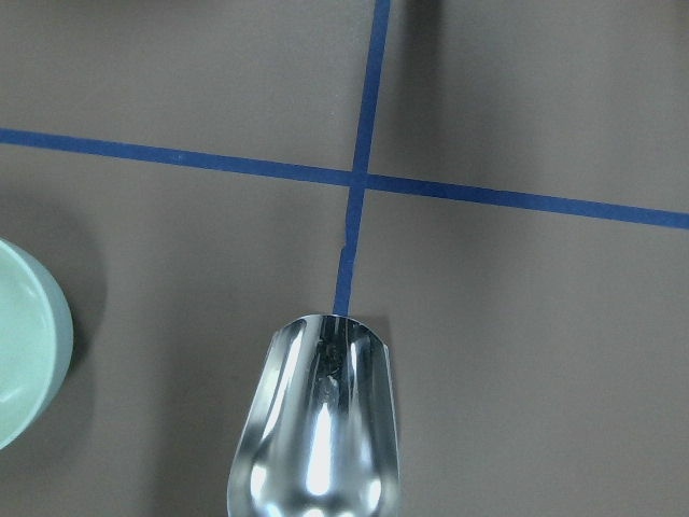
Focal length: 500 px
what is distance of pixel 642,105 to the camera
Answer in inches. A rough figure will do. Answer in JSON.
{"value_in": 13}

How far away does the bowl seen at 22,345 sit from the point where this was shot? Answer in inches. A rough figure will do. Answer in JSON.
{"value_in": 13}

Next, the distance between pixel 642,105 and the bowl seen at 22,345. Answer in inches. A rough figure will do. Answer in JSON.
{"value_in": 17}

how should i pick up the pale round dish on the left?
gently, by its rim

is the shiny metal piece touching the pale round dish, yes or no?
no

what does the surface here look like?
it's a plain grey surface with blue lines crossing on it.

